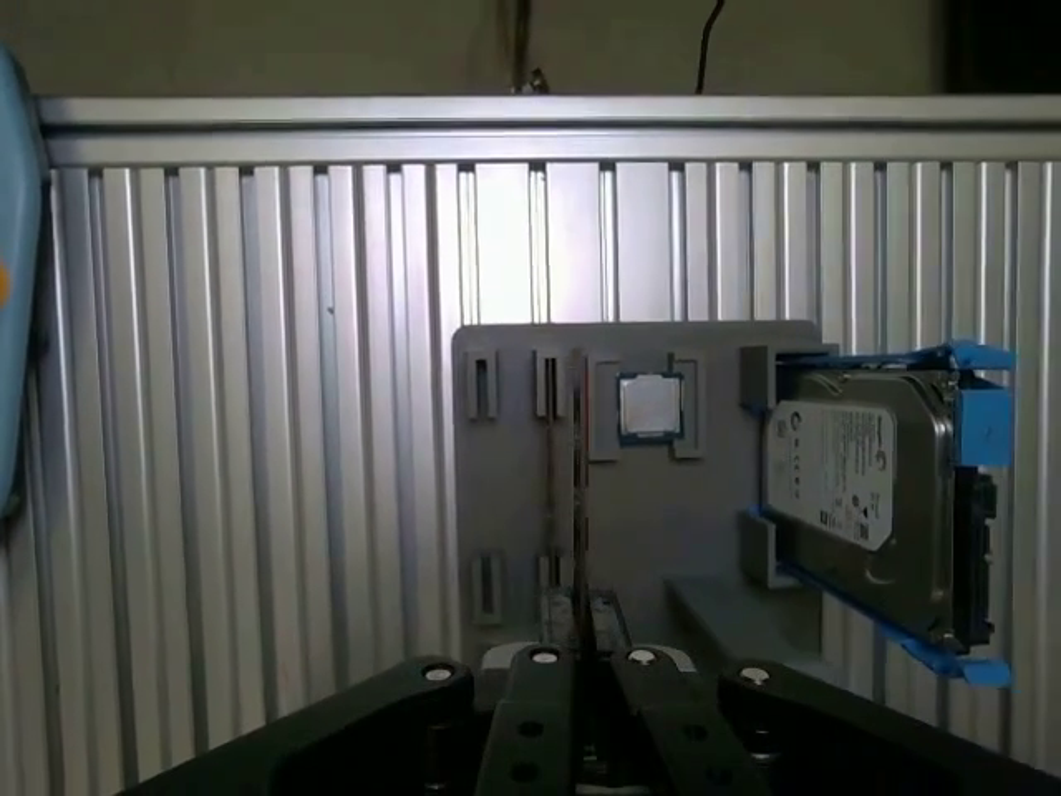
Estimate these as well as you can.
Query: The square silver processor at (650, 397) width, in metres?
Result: Around 0.033 m.
